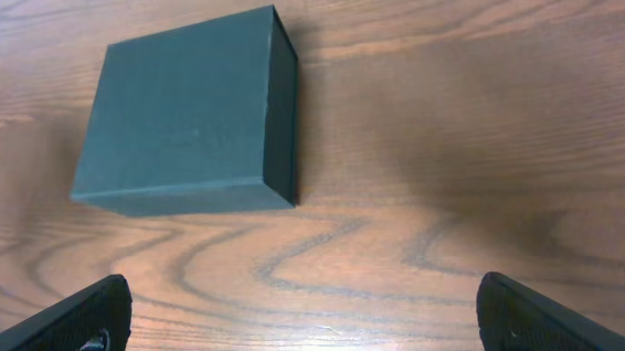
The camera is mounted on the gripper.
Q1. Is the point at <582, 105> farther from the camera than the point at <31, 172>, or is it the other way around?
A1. The point at <31, 172>

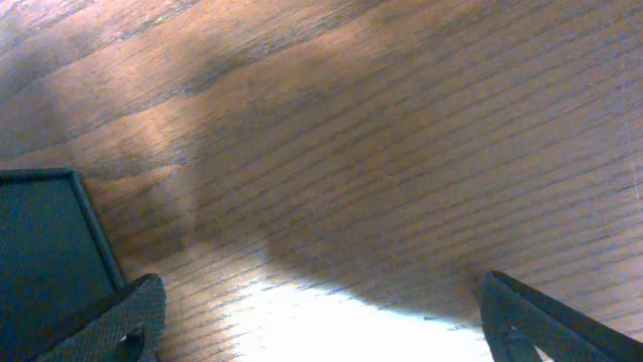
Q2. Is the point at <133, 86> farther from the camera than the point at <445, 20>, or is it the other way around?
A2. The point at <133, 86>

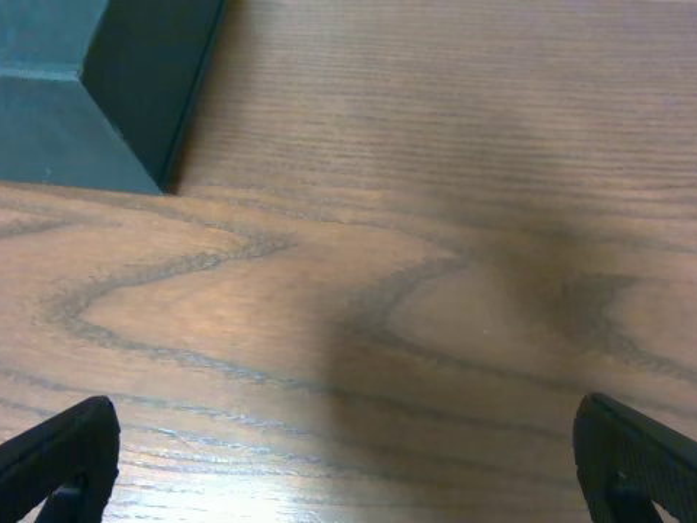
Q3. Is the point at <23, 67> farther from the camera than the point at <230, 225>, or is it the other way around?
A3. The point at <230, 225>

